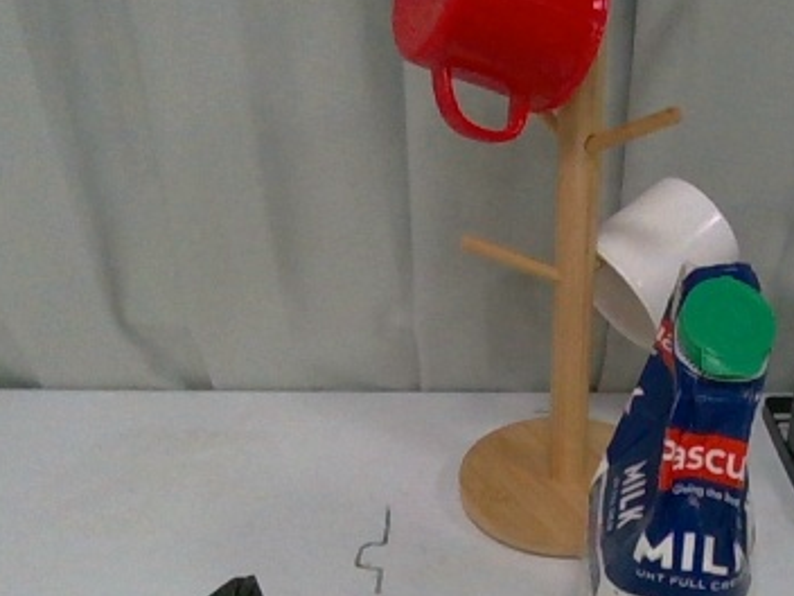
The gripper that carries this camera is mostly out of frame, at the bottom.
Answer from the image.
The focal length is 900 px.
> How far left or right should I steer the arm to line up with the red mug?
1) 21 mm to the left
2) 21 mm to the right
1) 21 mm to the left
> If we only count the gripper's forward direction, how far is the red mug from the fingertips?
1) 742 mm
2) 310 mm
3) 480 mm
2) 310 mm
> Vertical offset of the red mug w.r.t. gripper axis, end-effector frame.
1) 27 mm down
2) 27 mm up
2) 27 mm up
